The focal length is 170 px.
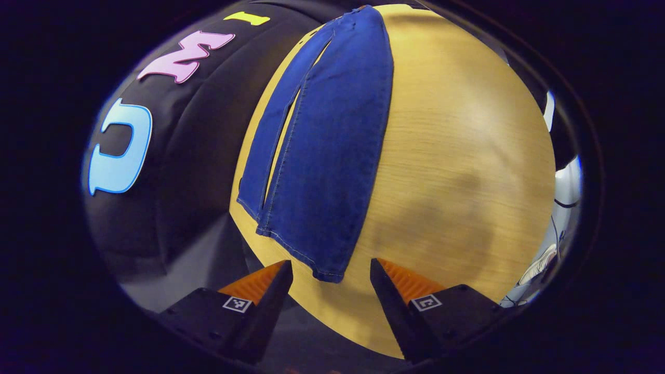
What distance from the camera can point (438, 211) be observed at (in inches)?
4.55

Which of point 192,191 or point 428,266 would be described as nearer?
point 428,266

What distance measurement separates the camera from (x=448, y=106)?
0.108 metres

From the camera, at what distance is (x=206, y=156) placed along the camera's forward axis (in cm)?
47.5

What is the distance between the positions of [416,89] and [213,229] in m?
0.758

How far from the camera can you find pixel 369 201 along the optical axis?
0.164 metres

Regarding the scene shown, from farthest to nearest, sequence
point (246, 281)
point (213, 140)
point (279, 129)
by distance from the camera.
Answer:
point (213, 140), point (279, 129), point (246, 281)

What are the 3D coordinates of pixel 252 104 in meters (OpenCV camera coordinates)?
(-0.342, -0.414, 0.565)

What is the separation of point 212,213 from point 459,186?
0.750m

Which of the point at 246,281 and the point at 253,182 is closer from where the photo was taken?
the point at 246,281

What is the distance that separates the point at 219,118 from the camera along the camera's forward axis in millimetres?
462

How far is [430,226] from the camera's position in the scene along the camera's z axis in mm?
118

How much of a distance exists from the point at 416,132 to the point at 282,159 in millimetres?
236

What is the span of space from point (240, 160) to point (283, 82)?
1.185 feet

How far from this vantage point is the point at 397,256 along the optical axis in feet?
0.440

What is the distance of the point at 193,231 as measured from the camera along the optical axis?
0.449m

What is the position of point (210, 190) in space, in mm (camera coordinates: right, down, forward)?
(-480, 2, 531)

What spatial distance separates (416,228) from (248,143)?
58.8 centimetres

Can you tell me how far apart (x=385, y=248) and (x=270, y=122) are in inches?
16.51

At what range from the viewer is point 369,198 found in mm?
164

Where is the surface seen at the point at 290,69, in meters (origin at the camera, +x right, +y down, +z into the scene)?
(-0.133, -0.437, 0.388)

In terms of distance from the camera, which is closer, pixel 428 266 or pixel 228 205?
pixel 428 266

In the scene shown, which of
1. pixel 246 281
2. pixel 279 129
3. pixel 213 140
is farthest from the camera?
pixel 213 140
